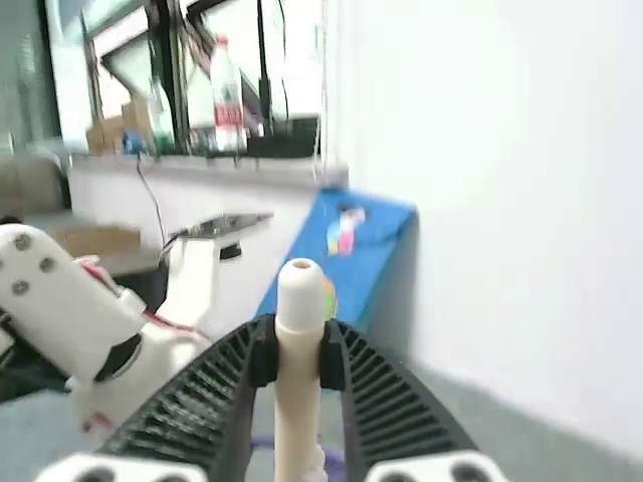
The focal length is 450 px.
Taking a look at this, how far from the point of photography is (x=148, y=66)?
5.871 ft

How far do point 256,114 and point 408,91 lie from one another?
2.158 ft

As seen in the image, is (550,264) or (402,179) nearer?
(550,264)

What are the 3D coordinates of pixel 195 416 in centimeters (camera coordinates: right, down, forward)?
(-2.6, 3.3, 8.7)

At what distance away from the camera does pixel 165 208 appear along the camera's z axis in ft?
4.25

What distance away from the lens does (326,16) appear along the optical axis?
0.67 m

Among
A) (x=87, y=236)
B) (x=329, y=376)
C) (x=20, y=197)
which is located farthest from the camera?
(x=20, y=197)

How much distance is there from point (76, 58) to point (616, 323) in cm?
249.2

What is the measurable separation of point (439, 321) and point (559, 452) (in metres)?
0.20

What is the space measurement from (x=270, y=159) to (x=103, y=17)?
1621mm

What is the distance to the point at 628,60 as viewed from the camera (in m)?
0.40

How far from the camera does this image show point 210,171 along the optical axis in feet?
3.28

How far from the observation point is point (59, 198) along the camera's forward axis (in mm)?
2201

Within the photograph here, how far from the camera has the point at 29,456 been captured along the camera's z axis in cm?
46.2

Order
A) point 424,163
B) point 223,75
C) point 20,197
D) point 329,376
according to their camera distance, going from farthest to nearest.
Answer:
1. point 20,197
2. point 223,75
3. point 424,163
4. point 329,376

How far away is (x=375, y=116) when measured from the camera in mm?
630

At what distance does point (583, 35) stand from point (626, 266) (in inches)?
8.74

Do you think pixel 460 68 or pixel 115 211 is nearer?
pixel 460 68

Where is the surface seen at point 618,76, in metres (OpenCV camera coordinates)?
(0.260, -0.150, 0.411)

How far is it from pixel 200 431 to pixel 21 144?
2759 mm

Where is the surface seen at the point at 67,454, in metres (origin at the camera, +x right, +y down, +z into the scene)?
(-0.270, 0.218, 0.463)

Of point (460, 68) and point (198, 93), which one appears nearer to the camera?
point (460, 68)

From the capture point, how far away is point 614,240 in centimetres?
43.5
